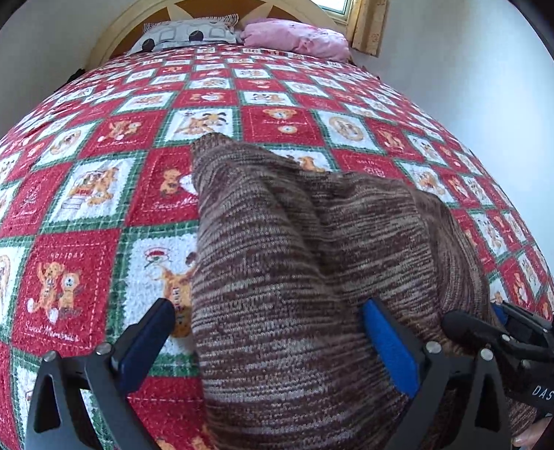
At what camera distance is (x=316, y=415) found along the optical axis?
0.06 m

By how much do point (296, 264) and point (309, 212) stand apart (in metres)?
0.04

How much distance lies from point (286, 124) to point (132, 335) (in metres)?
0.26

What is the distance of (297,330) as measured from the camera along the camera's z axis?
79 mm

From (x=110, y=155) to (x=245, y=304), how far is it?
8.23 inches

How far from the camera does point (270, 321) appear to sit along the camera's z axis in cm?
8.0

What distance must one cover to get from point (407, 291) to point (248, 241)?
97mm

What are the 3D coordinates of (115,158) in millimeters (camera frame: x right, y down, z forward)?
(-158, -68, 174)

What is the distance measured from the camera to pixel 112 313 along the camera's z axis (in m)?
0.09

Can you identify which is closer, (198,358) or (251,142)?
(198,358)

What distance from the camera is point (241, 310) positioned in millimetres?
83

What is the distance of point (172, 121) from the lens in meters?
0.23

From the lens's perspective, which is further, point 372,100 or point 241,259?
point 372,100

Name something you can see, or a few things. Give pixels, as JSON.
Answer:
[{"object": "grey-patterned pillow", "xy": [188, 35]}, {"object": "pink pillow", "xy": [294, 36]}]

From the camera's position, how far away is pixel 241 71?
0.44 metres

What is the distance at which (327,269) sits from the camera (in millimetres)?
117

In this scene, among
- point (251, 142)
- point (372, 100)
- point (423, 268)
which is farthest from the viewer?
point (372, 100)

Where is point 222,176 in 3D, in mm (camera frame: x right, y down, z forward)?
(-30, -27, 119)
